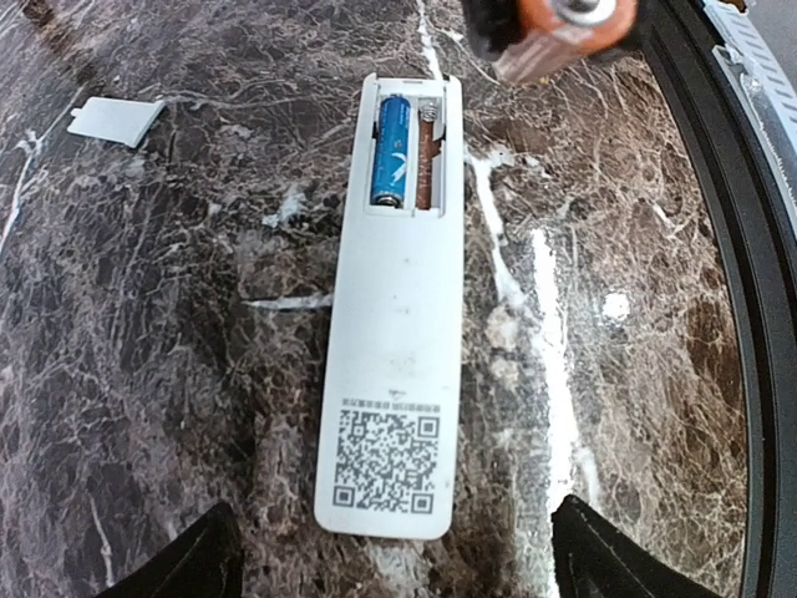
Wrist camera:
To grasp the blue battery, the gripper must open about 10 millimetres.
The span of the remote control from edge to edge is 34 millimetres.
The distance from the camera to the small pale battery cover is 168 millimetres.
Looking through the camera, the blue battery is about 130 millimetres away.
